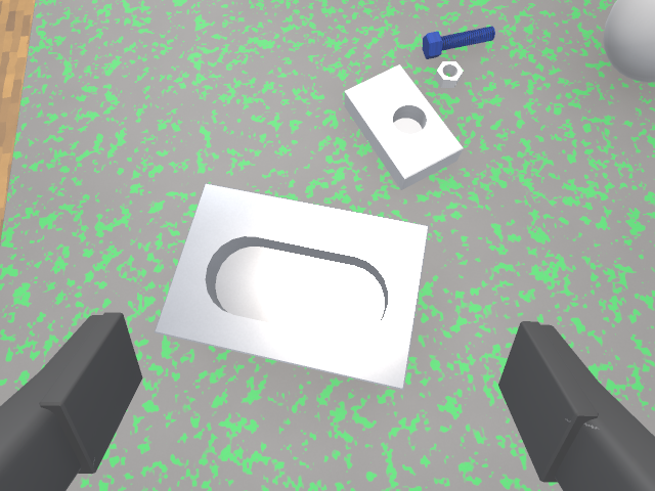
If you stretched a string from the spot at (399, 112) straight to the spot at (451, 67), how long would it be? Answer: 2 inches
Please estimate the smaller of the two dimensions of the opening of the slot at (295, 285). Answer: 1 inch
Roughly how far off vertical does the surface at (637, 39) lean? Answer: 11 degrees
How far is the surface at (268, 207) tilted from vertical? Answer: 90 degrees
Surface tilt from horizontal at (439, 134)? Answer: 0 degrees
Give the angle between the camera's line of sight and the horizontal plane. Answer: 72 degrees
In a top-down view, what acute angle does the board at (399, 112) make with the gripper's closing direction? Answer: 60 degrees
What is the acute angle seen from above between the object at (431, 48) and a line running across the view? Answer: 12 degrees
